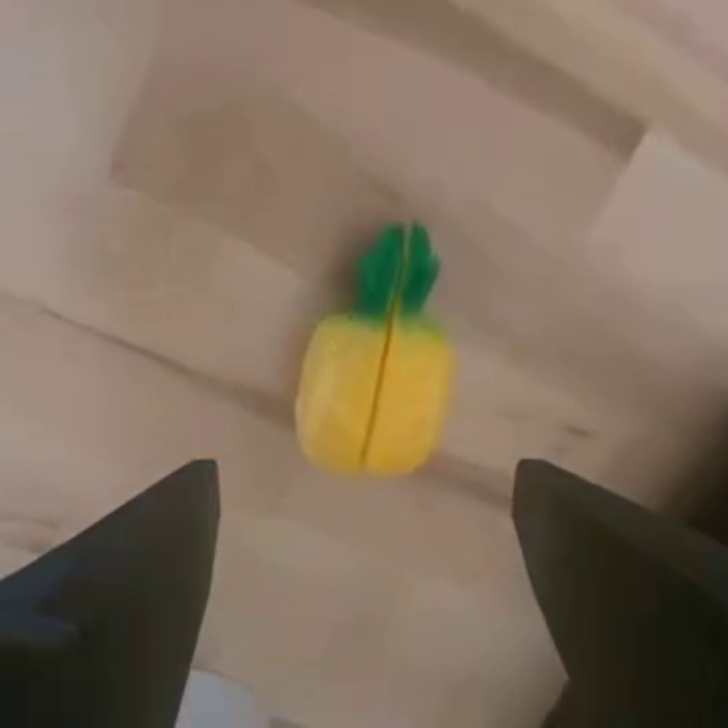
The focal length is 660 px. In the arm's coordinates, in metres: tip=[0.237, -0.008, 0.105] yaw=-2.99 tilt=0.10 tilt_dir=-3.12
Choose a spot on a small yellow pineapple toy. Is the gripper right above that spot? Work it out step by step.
Small yellow pineapple toy: pixel (381, 360)
Where the gripper would land: (308, 290)
Error right in the image: about 0.018 m
Error up in the image: about -0.013 m
Image right, in the arm's axes = (cos(yaw), sin(yaw)) = (cos(-2.99), sin(-2.99)) = (-0.989, -0.151)
Image up, in the arm's axes = (-sin(yaw), cos(yaw)) = (0.151, -0.989)
Move = error right * image right + error up * image up = 0.018 * (-0.989, -0.151) + (-0.013) * (0.151, -0.989) = (-0.020, 0.010) m
Goal = tip + move = (0.237, -0.008) + (-0.020, 0.010) = (0.217, 0.002) m
Distance to move = sqrt((-0.020)^2 + 0.010^2) = 0.022 m
Lined up (within 0.02 m)? 0.022 >= 0.02, so no
